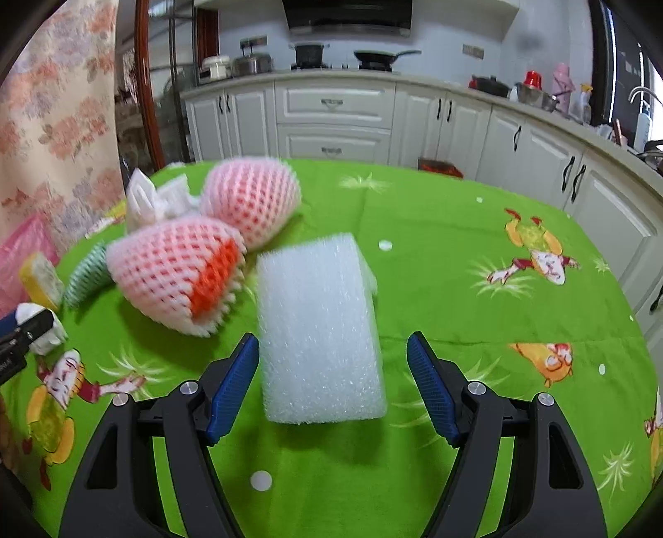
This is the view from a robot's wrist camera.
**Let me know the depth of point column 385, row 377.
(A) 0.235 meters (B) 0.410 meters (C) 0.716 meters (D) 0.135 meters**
D

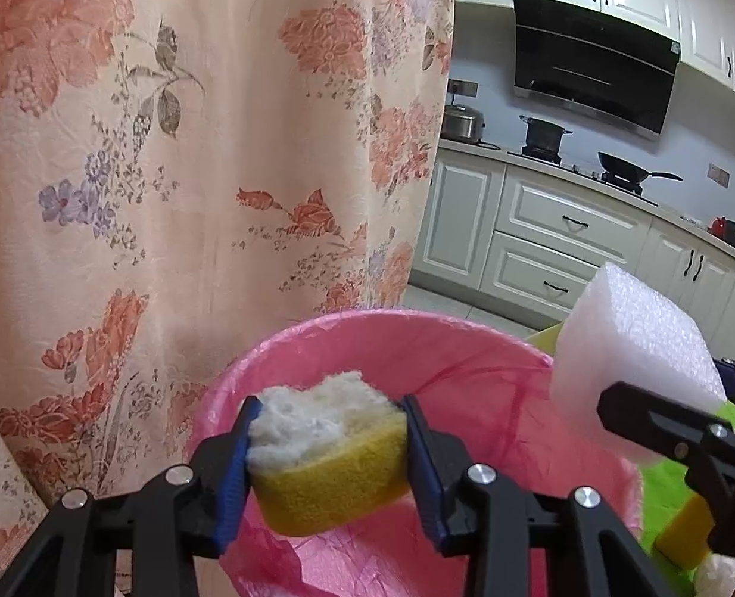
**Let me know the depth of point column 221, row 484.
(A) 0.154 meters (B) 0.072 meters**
B

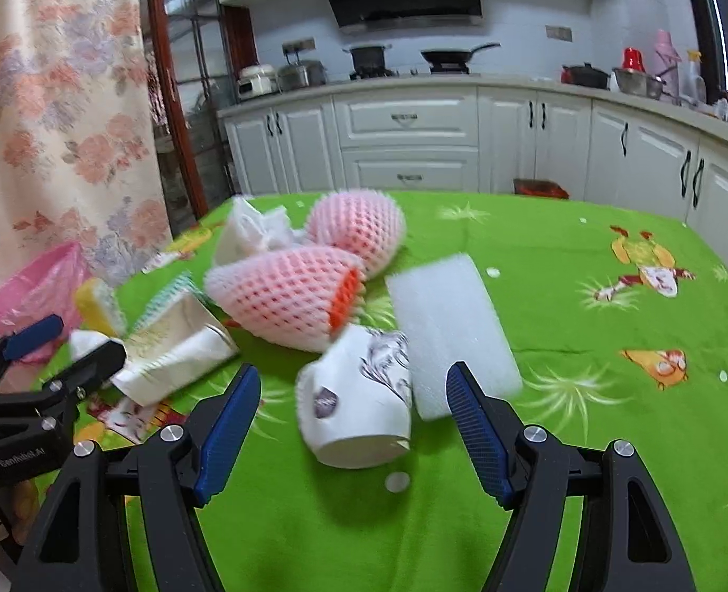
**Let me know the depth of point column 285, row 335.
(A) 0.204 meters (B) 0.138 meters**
A

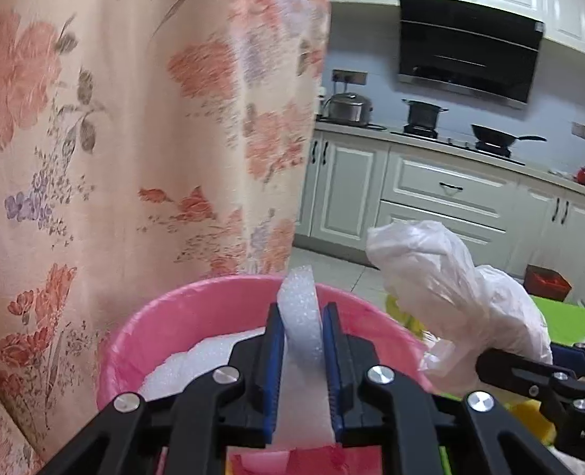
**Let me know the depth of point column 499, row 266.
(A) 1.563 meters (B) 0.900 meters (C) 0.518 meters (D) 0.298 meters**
A

